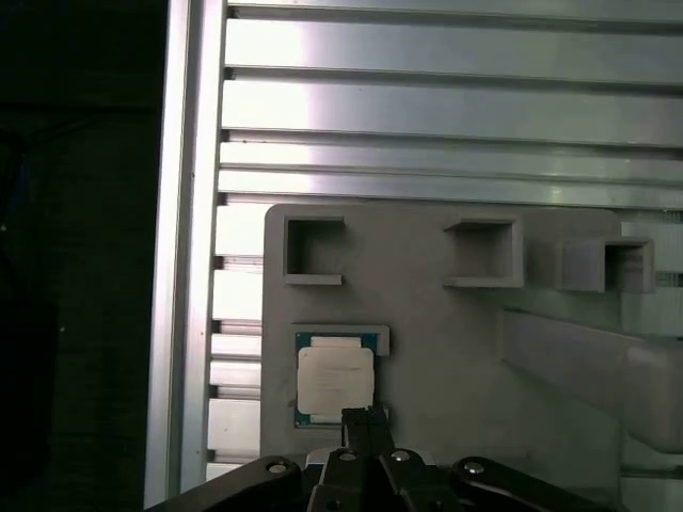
Query: What's the camera depth reading for the point at column 492, row 394? (in mm) Leave out the unit.
Result: 254
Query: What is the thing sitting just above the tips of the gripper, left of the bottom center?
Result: It looks like a computer processor with a silvery-white top and a green edge.
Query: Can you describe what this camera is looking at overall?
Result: A black gripper reaches in from the bottom over a grey fixture plate with raised holders, one of which has a computer chip in it. The plate rests on a shiny, grooved metal surface. The area along the left side is very dark.
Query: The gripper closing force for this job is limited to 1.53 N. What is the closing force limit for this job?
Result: 1.53 N
Query: How far is the point at column 315, row 188 from where the picture was taken? (in mm) Leave out the unit.
Result: 265
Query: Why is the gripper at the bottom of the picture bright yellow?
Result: It isn't yellow; the gripper is black with silvery screws.
